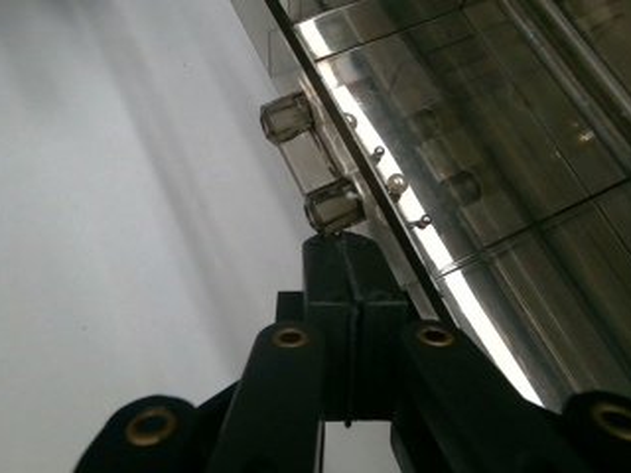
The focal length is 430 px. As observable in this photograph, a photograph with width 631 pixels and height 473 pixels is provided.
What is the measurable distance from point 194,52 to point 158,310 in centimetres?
12.7

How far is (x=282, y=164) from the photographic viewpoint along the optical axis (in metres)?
0.195

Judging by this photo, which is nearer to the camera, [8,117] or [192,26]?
[8,117]

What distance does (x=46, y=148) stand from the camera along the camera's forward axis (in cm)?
18.9

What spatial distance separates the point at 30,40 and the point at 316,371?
231 millimetres

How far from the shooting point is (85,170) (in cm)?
18.8

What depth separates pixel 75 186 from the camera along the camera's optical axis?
185 mm

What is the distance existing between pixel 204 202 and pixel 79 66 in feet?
0.311

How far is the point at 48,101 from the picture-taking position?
0.196m

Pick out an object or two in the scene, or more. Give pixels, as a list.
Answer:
- box (523, 178)
- small clear knob (332, 207)

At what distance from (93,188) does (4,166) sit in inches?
1.65

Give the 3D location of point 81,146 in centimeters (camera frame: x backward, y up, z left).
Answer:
(-19.1, 4.1, 10.7)

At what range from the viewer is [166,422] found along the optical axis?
0.182ft

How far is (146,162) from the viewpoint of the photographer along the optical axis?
7.51 inches

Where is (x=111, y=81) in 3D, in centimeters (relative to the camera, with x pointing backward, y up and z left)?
(-20.1, 7.4, 9.8)

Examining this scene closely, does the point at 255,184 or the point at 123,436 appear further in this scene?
the point at 255,184

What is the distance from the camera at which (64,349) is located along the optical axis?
6.54 inches
